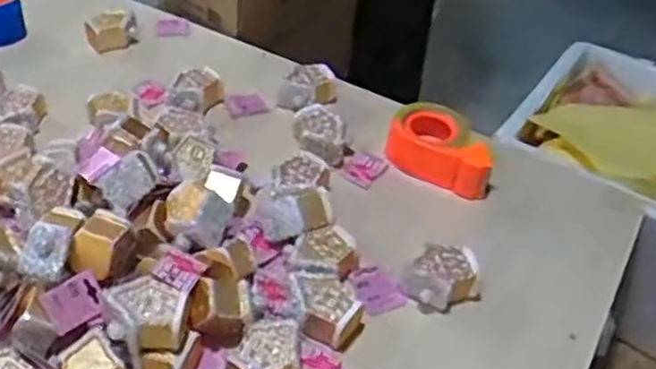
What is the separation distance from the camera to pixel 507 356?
823 mm

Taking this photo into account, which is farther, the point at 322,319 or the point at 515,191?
the point at 515,191

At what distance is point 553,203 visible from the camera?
996 millimetres

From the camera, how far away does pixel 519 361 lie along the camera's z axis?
2.693 feet

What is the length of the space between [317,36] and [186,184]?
2.446 ft

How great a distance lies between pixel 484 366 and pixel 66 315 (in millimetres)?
445

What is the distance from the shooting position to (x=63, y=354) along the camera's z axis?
689 millimetres

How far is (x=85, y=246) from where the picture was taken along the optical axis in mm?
714

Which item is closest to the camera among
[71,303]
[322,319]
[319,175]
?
[71,303]

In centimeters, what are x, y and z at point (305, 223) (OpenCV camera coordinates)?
(-2.8, 4.4, 83.2)

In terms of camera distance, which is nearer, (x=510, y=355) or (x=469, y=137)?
(x=510, y=355)

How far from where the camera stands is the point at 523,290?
0.869m

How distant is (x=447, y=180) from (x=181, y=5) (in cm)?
58.3

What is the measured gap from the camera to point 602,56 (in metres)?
1.261

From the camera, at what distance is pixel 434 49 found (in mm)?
2208

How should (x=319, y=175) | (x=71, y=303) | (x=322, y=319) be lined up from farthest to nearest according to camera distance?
1. (x=319, y=175)
2. (x=322, y=319)
3. (x=71, y=303)

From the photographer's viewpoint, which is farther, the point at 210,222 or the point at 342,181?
the point at 342,181

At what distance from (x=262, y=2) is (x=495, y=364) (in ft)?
2.752

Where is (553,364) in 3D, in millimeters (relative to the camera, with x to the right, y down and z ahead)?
(231, 189, 820)

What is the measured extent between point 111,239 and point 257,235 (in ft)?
0.633

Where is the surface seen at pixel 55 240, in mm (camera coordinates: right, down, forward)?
(-281, 59, 704)

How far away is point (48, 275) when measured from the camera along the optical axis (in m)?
0.696

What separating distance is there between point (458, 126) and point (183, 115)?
385mm
